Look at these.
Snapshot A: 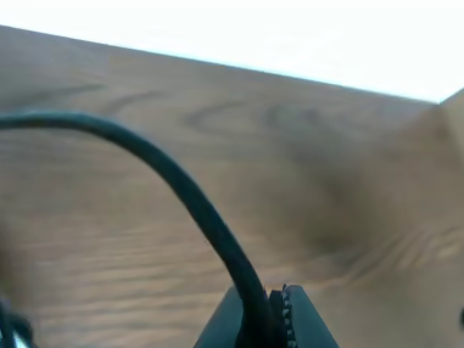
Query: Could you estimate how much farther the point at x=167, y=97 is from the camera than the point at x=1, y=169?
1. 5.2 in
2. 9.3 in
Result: 1
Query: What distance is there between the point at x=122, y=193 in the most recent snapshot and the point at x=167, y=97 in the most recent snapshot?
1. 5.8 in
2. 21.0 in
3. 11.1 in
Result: 1
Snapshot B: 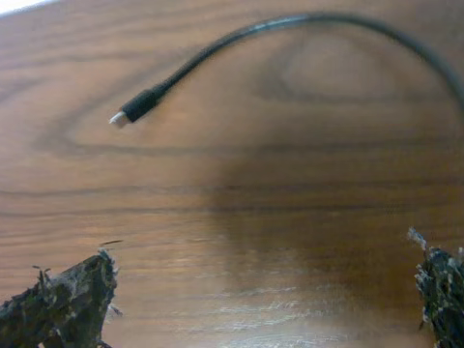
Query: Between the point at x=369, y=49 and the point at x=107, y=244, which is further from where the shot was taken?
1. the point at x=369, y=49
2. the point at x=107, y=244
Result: 2
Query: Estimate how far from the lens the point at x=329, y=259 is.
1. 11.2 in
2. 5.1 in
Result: 2
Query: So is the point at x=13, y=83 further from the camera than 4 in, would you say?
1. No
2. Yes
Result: 2
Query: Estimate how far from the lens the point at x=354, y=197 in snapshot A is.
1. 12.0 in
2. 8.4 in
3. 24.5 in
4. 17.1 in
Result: 3
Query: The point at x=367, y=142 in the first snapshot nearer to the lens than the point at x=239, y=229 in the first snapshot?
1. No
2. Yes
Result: 1
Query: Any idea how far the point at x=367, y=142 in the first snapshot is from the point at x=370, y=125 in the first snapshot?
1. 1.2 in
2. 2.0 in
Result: 2
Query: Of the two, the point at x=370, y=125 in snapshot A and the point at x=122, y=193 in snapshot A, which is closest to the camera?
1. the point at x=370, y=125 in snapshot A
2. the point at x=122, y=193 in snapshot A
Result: 2
